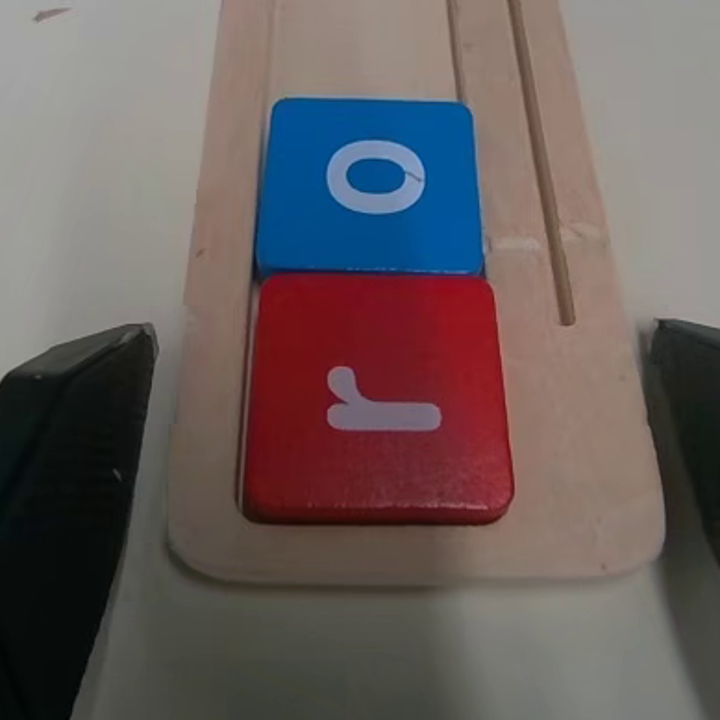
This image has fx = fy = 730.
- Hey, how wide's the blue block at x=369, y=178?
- 2.8 centimeters or so.
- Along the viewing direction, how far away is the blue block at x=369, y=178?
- It's 9.6 centimeters away.
